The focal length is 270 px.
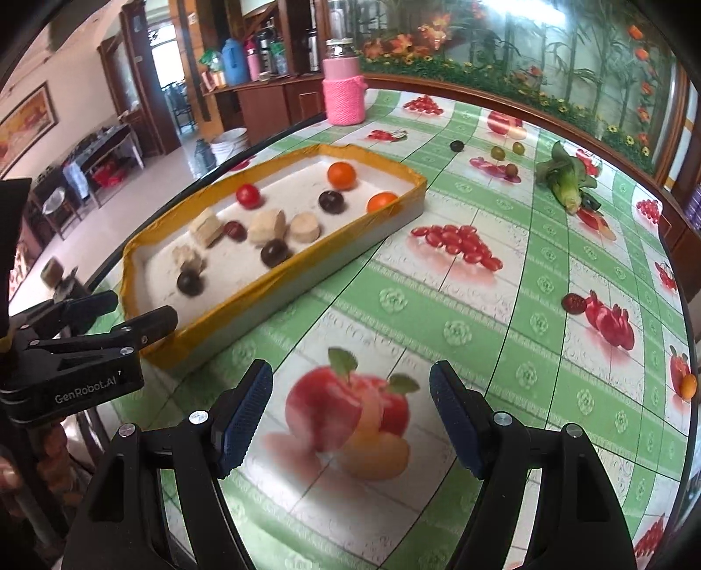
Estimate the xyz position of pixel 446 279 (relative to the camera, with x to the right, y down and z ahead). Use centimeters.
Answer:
(8.5, -1.1, 22.1)

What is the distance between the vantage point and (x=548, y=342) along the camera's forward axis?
0.177 m

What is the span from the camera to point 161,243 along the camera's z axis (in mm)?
264

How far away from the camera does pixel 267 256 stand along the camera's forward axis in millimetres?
226

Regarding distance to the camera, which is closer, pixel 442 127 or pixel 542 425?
pixel 542 425

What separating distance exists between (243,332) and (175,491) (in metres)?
0.139

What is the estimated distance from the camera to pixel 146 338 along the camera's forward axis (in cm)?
11.9

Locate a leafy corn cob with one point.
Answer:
(569, 182)

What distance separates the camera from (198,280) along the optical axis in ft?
0.729

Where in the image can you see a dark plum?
(457, 145)

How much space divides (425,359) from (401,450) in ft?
0.216

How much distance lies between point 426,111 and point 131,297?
2.045 feet

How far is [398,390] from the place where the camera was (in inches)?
6.61

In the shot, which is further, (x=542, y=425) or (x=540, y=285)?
(x=540, y=285)

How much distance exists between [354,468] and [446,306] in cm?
13.8

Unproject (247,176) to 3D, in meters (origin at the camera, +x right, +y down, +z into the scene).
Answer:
(-0.126, -0.146, 0.299)

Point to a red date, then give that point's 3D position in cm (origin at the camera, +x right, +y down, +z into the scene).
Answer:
(573, 302), at (20.7, 0.9, 18.3)

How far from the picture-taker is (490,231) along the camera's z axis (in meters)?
0.255

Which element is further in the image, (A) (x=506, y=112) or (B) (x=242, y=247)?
(A) (x=506, y=112)

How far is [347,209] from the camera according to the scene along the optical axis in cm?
28.2
